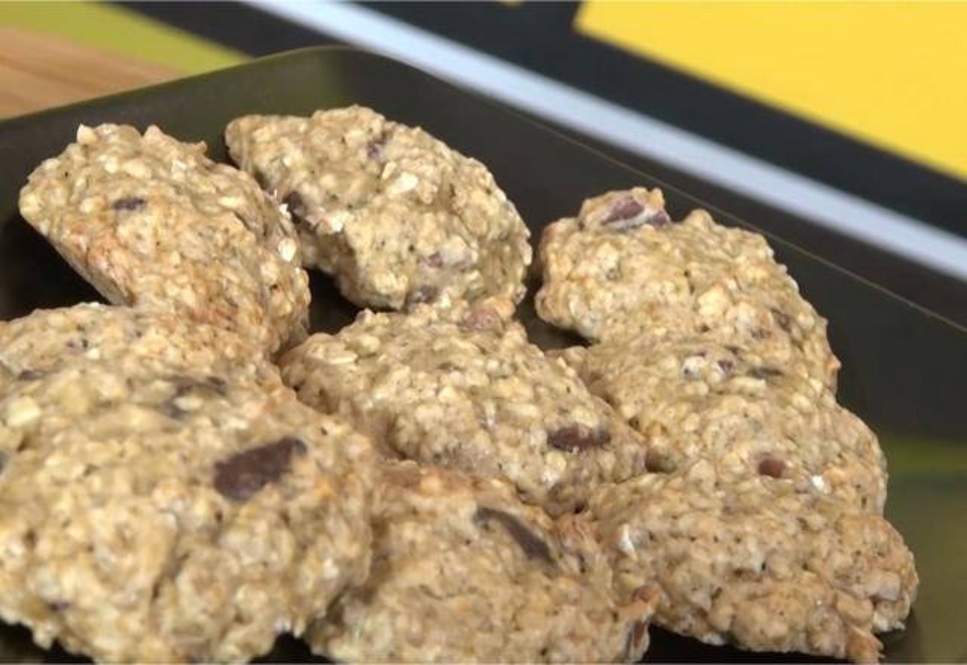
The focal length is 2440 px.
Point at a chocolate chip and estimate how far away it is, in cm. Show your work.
Location: (256, 467)
Opposite edges: (215, 488), (304, 443)
Size in the image = √((304 − 215)² + (488 − 443)²) = 100 px
Actual size ≈ 1.5 cm
Distance from the camera = focal length × actual size ÷ size in the image = 2440 × 1.5 ÷ 100 = 36.6 cm
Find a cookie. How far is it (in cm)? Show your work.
Location: (469, 399)
Opposite edges: (305, 342), (644, 463)
Size in the image = √((644 − 305)² + (463 − 342)²) = 360 px
Actual size ≈ 6.4 cm
Distance from the camera = focal length × actual size ÷ size in the image = 2440 × 6.4 ÷ 360 = 43.4 cm
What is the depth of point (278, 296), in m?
0.455
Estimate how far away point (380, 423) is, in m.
0.428
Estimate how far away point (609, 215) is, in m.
0.512
